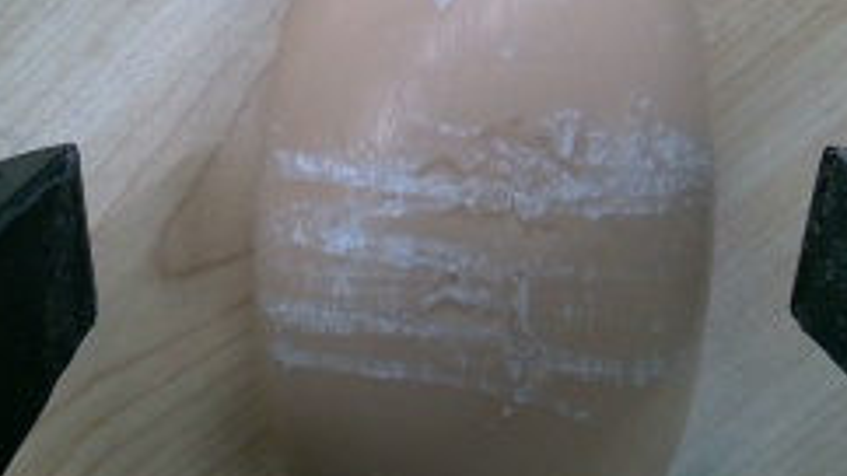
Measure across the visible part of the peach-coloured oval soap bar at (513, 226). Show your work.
Physical span ≈ 5.6 cm
Opposite edges: (256, 231), (710, 223)
Span in the image = sqrt((710 - 256)^2 + (231 - 223)^2) = 454 px
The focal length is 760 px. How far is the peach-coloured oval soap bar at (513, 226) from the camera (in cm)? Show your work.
Depth = focal length * physical span / span in the image = 760 * 5.6 / 454 = 9.4 cm
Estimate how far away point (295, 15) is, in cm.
9.5
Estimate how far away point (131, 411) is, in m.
0.119
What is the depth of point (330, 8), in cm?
9.2
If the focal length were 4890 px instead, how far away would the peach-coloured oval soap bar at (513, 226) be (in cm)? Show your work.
Depth = focal length * physical span / span in the image = 4890 * 5.6 / 454 = 60.3 cm
